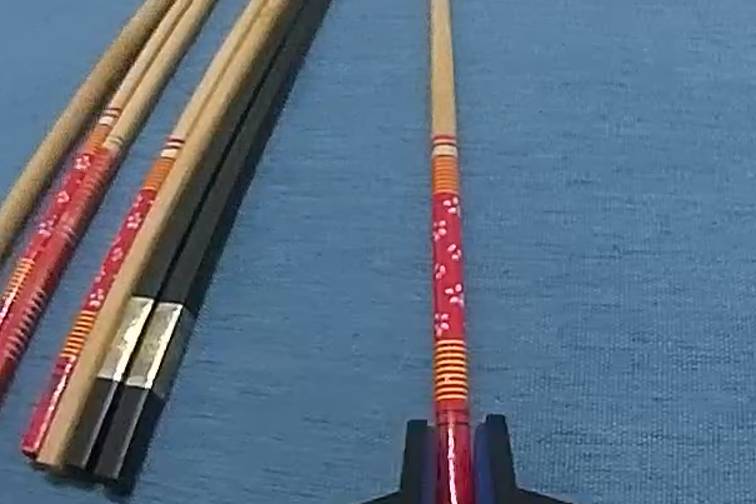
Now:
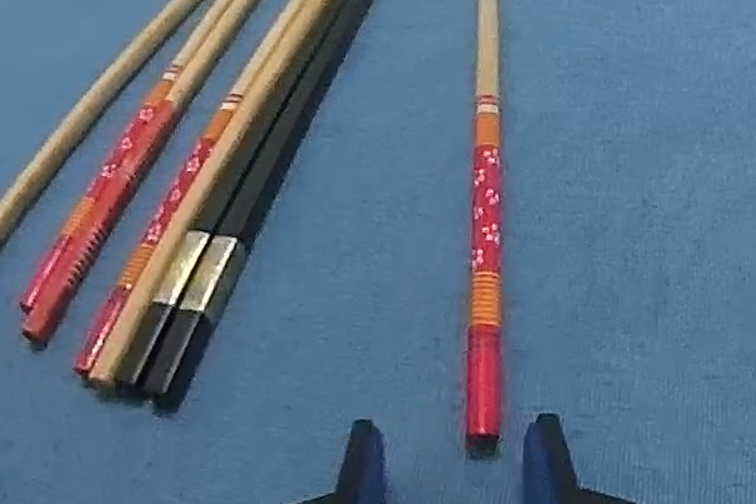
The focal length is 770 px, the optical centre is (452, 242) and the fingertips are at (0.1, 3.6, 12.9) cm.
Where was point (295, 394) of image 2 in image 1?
[253, 474]
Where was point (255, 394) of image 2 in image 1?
[211, 475]
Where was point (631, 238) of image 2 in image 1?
[604, 287]
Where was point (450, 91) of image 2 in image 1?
[404, 129]
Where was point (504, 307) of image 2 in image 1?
[471, 375]
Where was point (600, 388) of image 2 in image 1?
[578, 457]
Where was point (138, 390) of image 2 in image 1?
[88, 474]
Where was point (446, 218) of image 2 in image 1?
[405, 272]
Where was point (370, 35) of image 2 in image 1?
[316, 67]
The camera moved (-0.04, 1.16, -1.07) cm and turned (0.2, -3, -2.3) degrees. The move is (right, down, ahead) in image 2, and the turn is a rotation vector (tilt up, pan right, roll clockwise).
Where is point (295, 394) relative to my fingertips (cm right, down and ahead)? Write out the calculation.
Same point in image 1: (253, 474)
Lens distortion: too large to triangulate
Depth by eye ≈ 14.2 cm
Right of the camera = (x - centre x) · depth / focal length = (295 - 452) · 14.2 / 770 = -2.9 cm
Down from the camera = (y - centre y) · depth / focal length = (394 - 242) · 14.2 / 770 = 2.8 cm
From the fingertips = (right, down, depth) - fingertips = (-2.9, 2.8, 14.2) - (0.1, 3.6, 12.9) = (-3.0, -0.8, 1.3) cm
If I closed now, would that point be between the fingertips? maybe
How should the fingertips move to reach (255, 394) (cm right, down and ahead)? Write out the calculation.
Same point in image 1: (211, 475)
Lens distortion: too large to triangulate
Depth by eye ≈ 14.3 cm
Right of the camera ≈ -3.8 cm
Down from the camera ≈ 2.9 cm
From the fingertips = (right, down, depth) - fingertips = (-3.8, 2.9, 14.3) - (0.1, 3.6, 12.9) = (-3.9, -0.7, 1.4) cm
If I closed now, would that point be between the fingertips? no
